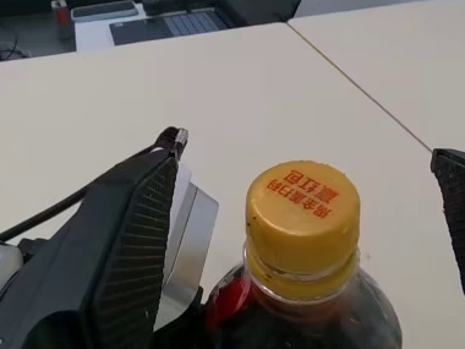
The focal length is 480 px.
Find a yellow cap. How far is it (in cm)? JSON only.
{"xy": [301, 203], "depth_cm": 11.0}
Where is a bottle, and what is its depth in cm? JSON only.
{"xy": [301, 333], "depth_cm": 12.5}
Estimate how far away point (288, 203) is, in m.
0.110
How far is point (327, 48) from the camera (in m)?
0.568
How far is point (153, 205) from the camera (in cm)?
8.4
